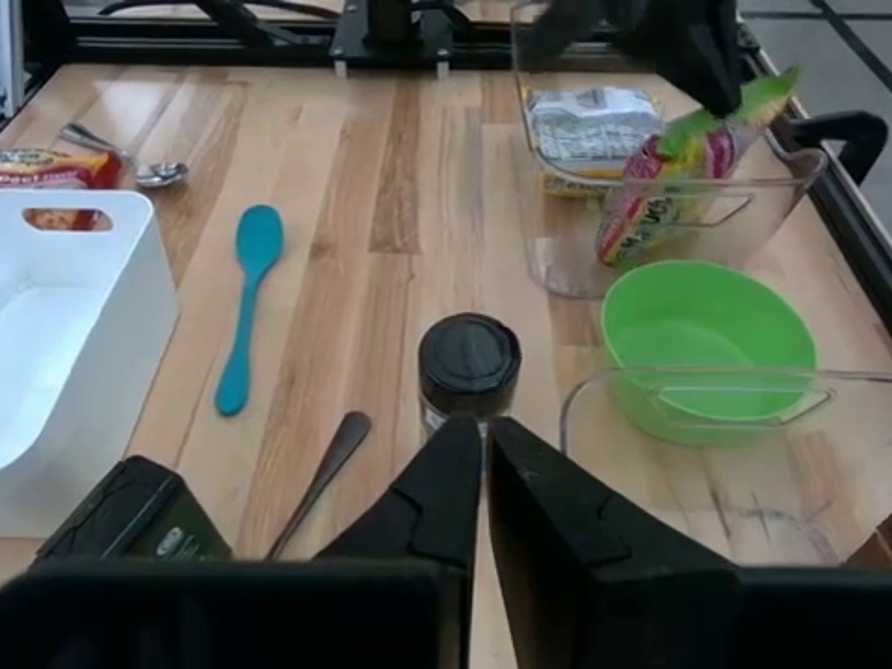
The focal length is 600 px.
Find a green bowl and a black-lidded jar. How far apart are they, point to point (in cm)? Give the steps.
Green bowl: pixel (694, 316), depth ~ 39.5 cm
Black-lidded jar: pixel (471, 354), depth ~ 25.7 cm
Difference across the image ~ 15.9 cm
Depth difference = 39.5 - 25.7 = 13.8 cm
Straight-line distance = sqrt(difference across the image**2 + depth difference**2) = sqrt(15.9**2 + 13.8**2) = 21.1 cm
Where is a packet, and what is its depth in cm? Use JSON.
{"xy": [697, 149], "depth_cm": 33.9}
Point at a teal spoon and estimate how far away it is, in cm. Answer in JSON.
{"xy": [261, 225], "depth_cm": 45.6}
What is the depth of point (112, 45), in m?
0.653
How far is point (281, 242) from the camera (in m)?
0.453
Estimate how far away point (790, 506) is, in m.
0.324
